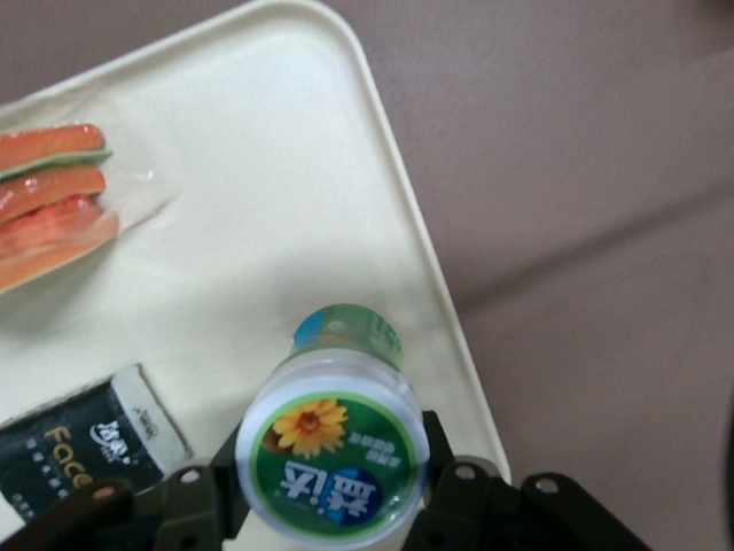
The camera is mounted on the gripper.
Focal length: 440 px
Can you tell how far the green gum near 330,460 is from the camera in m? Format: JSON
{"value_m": 0.118}
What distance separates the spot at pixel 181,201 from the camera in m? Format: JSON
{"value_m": 0.202}
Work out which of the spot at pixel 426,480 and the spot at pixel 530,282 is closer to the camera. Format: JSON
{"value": "spot at pixel 426,480"}
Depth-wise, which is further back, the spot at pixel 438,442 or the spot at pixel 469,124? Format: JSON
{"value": "spot at pixel 469,124"}
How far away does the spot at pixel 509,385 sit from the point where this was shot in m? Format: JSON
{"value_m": 0.219}
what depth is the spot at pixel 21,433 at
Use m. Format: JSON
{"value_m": 0.194}
